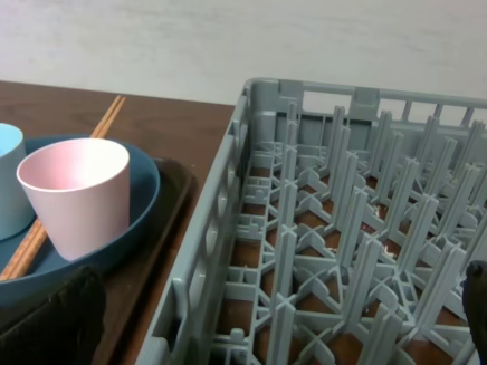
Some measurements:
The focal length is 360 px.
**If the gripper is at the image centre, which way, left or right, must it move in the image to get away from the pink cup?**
right

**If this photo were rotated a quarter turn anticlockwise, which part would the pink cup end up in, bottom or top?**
bottom

